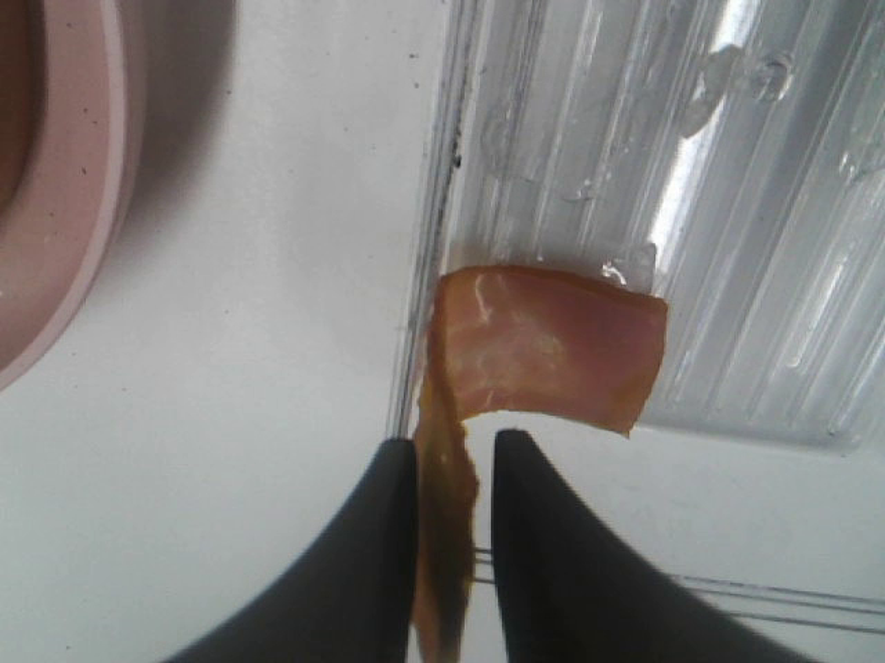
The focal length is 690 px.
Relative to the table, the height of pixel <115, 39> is 3.4 cm.
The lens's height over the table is 15.6 cm.
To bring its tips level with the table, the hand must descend 6.6 cm.
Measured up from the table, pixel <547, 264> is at 0.0 cm.
